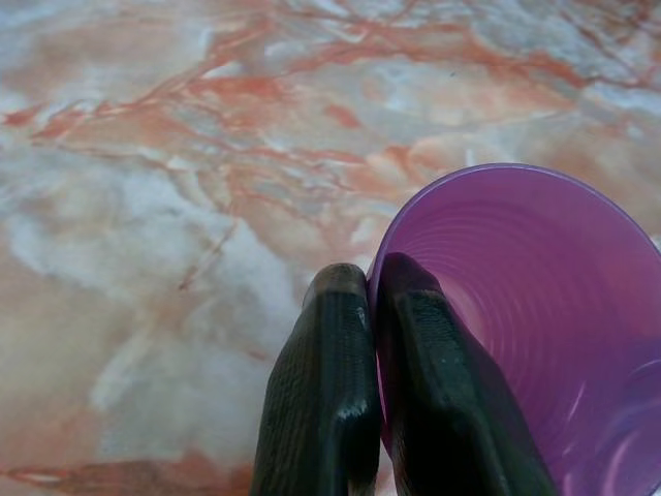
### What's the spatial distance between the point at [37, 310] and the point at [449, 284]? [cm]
roughly 15.3 centimeters

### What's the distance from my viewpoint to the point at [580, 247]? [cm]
roughly 11.7 centimeters

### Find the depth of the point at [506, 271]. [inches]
roughly 5.3 inches

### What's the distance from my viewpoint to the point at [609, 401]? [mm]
roughly 108 millimeters

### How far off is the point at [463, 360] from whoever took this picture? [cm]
roughly 6.1 centimeters

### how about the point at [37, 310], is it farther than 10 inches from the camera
no

